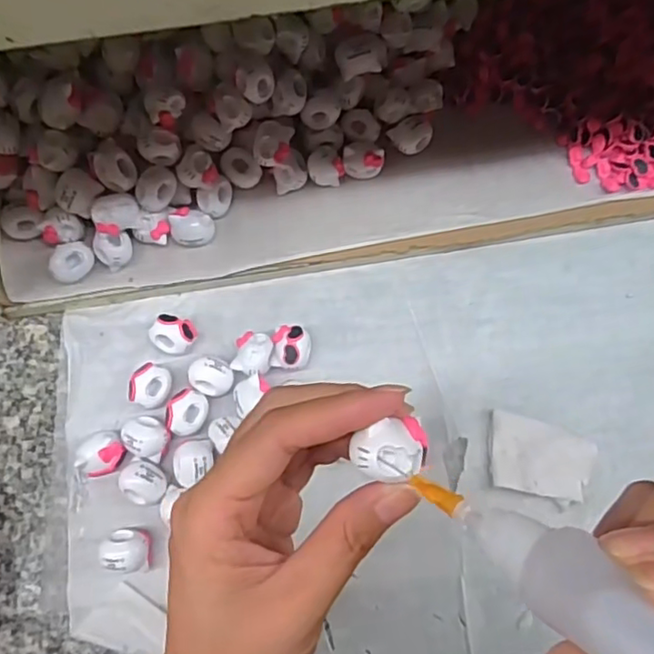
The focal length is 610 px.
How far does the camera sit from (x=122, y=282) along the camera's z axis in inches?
14.15

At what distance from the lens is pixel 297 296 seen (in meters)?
0.374

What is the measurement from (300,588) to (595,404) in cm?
24.4

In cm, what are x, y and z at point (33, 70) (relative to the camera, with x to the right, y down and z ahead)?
(-16.1, -14.1, 33.6)

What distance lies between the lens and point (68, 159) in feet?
1.083

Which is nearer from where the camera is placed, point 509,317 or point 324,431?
point 324,431

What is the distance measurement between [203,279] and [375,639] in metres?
0.222

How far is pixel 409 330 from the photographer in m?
0.369

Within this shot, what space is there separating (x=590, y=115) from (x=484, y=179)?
0.079 m

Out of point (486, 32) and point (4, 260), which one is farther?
point (486, 32)

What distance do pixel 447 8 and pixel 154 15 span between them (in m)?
0.282

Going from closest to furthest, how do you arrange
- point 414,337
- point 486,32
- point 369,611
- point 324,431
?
point 324,431 < point 369,611 < point 414,337 < point 486,32

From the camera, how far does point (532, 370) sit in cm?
36.0

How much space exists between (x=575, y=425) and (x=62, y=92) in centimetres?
33.5

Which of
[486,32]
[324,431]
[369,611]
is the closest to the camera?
[324,431]

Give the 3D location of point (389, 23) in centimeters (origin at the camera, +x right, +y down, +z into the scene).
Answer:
(3.8, -18.3, 37.0)

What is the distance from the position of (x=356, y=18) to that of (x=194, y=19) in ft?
0.712

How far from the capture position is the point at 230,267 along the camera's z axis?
366 millimetres

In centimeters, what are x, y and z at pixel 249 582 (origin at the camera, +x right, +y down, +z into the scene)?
(-2.3, 7.7, 18.3)

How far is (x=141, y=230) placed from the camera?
0.355 meters

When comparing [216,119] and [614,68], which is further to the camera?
[614,68]

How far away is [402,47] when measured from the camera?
380mm

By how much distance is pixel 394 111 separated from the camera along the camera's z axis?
1.234ft
